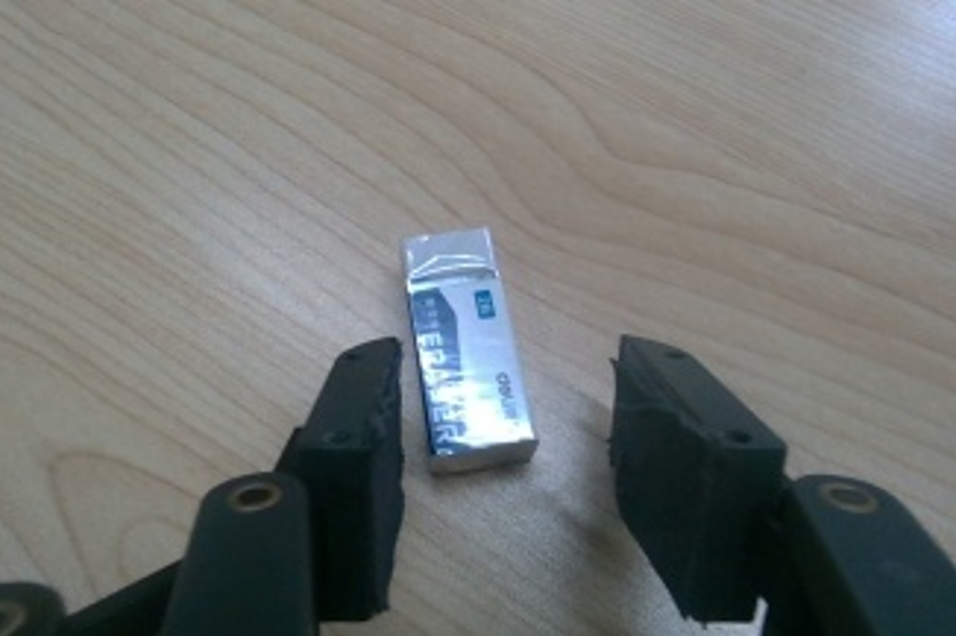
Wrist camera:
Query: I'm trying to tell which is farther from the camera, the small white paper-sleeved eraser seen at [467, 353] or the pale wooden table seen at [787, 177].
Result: The pale wooden table is further away.
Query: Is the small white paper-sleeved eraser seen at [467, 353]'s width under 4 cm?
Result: Yes
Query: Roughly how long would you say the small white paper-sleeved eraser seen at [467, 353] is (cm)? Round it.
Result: Estimated 4 cm.
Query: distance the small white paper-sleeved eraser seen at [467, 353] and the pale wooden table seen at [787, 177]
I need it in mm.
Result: My estimate is 86 mm.
